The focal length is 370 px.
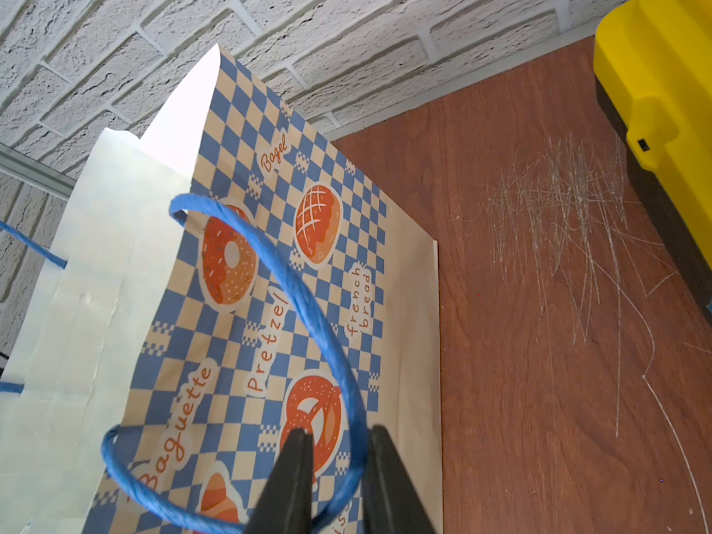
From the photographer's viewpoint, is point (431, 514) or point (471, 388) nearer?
point (431, 514)

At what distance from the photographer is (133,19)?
0.424 metres

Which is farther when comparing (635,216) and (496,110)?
(496,110)

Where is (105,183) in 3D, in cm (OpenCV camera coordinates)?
(-18.2, -5.7, 25.6)

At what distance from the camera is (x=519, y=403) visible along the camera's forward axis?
0.309 m

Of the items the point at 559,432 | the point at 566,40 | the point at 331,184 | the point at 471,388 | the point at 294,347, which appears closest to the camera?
the point at 294,347

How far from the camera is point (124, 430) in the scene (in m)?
0.139

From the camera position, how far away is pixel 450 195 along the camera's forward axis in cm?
40.4

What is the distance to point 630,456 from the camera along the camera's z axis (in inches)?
10.45

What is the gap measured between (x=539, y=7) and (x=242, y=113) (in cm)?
37.4

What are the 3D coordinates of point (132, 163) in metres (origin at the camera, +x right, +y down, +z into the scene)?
(-0.166, -0.072, 0.262)

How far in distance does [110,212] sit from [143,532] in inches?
7.98

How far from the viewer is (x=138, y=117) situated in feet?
1.892

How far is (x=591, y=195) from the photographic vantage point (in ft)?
1.078

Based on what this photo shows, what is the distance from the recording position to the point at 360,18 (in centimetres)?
41.1

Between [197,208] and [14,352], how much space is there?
17.7 cm

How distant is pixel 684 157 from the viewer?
0.553 feet

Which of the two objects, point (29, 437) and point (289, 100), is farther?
point (289, 100)

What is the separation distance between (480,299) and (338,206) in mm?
171

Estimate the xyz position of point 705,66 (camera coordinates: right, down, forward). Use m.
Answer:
(0.145, -0.078, 0.153)

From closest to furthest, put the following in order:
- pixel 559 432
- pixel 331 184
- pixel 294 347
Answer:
1. pixel 294 347
2. pixel 331 184
3. pixel 559 432

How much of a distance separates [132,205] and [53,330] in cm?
9.4

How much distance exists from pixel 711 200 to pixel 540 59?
1.015 ft
